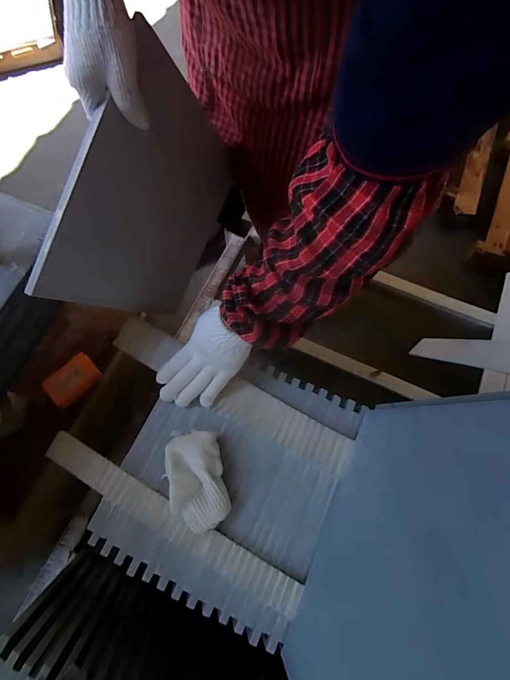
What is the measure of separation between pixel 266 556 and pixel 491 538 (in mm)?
298

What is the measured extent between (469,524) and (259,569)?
11.24 inches

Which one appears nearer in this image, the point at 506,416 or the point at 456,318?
the point at 506,416

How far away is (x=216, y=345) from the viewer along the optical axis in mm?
447

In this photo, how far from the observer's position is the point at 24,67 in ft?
4.328

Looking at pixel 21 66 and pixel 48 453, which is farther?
pixel 21 66

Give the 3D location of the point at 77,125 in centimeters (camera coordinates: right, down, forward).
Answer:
(-66.1, -79.4, 122.9)

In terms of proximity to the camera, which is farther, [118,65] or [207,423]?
[207,423]

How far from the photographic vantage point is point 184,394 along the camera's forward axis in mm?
494

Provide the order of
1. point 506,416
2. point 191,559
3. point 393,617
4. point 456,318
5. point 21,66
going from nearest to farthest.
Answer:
point 506,416, point 393,617, point 191,559, point 456,318, point 21,66

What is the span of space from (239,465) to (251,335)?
0.704ft

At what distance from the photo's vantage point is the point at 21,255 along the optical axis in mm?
419

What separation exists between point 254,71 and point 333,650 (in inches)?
27.08

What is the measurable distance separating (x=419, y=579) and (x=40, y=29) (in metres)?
2.052

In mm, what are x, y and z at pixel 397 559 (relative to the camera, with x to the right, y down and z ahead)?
(163, 251, 408)

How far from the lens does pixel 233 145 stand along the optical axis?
0.570 metres

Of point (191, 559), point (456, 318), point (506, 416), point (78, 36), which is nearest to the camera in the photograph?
point (506, 416)

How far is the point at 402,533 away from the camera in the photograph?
16.25 inches

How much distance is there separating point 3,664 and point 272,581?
338mm

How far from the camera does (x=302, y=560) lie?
0.448m

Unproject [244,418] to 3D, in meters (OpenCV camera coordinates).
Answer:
(-0.016, 0.112, 0.499)

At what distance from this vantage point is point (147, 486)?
1.546ft

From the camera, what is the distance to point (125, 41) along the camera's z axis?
0.990 feet
